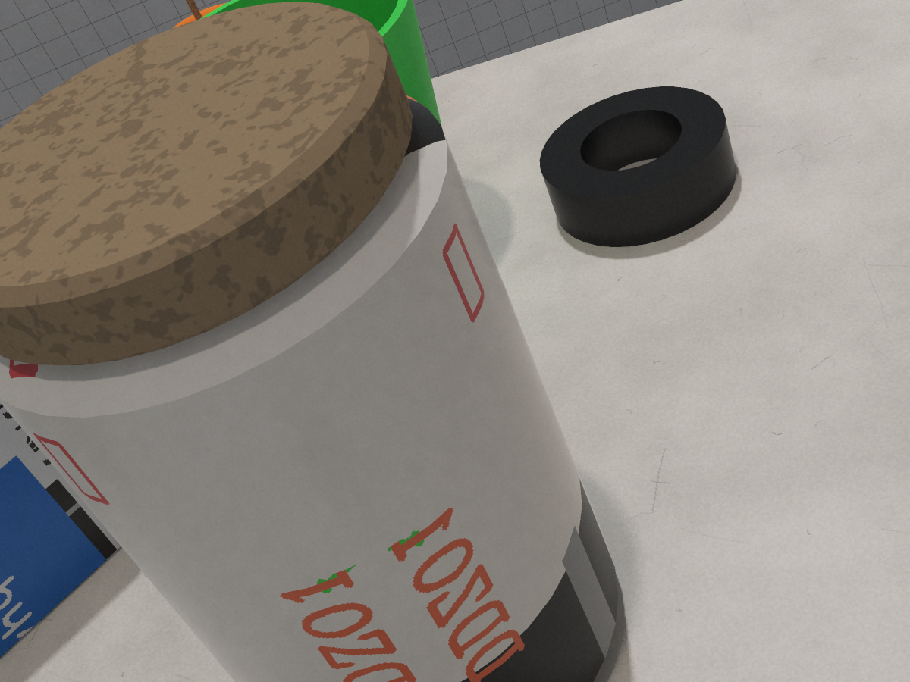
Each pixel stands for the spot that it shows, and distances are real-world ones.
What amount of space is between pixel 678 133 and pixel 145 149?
0.224 metres

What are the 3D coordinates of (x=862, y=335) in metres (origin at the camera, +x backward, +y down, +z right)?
(-0.284, -0.001, 0.103)

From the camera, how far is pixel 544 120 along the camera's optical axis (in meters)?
0.413

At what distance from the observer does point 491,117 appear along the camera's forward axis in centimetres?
42.7

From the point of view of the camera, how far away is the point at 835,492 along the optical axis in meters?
0.252

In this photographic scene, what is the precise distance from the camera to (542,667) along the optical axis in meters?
0.215

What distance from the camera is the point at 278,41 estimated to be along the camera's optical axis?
0.182 m

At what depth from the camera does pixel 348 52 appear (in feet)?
0.555

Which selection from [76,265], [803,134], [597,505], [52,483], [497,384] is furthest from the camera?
[803,134]

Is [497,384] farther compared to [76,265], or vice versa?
[497,384]

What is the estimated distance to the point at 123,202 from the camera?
0.157m

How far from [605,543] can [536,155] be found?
0.188 metres

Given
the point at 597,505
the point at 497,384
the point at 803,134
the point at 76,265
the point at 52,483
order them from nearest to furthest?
1. the point at 76,265
2. the point at 497,384
3. the point at 597,505
4. the point at 52,483
5. the point at 803,134

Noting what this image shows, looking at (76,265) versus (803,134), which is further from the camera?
(803,134)

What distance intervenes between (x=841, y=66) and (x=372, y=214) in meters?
0.265

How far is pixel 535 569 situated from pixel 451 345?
2.11 inches

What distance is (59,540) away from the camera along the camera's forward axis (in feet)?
0.994

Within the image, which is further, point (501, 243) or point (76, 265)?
point (501, 243)

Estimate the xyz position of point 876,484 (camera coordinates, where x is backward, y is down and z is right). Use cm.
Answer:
(-25.0, 3.2, 9.4)

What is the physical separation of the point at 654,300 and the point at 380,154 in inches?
6.84

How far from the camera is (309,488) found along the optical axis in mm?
168

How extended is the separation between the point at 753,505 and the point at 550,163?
0.460 feet

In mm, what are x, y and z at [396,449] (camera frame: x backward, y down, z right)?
(-172, 17, -9)
